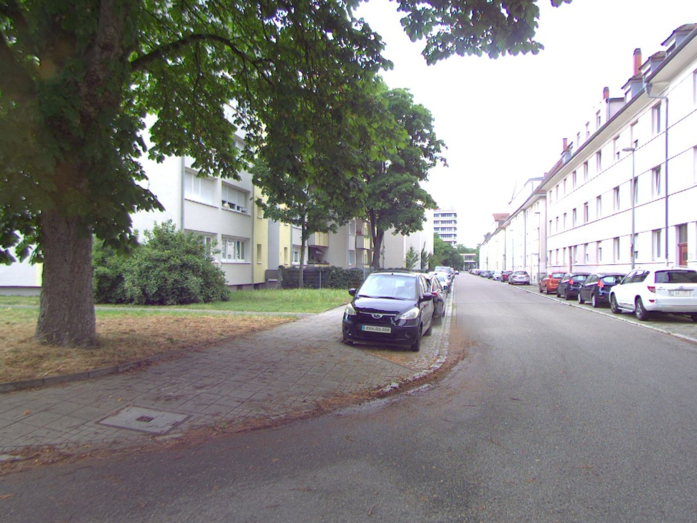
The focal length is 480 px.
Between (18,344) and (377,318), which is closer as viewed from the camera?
(18,344)

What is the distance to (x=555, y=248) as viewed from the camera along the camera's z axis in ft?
153

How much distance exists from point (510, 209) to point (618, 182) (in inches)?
1998

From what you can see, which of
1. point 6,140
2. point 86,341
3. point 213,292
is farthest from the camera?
point 213,292

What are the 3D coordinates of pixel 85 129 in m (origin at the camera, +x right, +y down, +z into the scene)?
(-3.34, -1.61, 5.96)

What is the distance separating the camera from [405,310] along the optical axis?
9.56 m

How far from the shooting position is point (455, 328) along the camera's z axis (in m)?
12.6

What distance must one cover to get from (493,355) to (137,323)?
734cm

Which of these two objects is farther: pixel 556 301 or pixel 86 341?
pixel 556 301

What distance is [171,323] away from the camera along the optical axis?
34.4 ft

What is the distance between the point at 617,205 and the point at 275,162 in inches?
1097

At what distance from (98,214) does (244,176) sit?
2263 cm

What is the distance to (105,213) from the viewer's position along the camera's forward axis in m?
6.11

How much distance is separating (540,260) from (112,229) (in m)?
58.4

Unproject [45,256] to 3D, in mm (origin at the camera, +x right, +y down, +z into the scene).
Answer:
(-4450, -70, 6886)

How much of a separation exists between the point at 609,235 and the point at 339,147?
2829 cm

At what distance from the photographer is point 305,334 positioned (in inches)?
394

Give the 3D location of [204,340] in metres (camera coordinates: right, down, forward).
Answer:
(-2.60, 1.37, 8.52)

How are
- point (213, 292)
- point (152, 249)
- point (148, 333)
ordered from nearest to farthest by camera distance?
point (148, 333), point (152, 249), point (213, 292)

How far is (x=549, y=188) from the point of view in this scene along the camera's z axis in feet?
162

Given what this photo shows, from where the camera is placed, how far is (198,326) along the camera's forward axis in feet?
32.7

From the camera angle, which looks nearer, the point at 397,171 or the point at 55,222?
the point at 55,222

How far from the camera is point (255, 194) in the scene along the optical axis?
30101mm
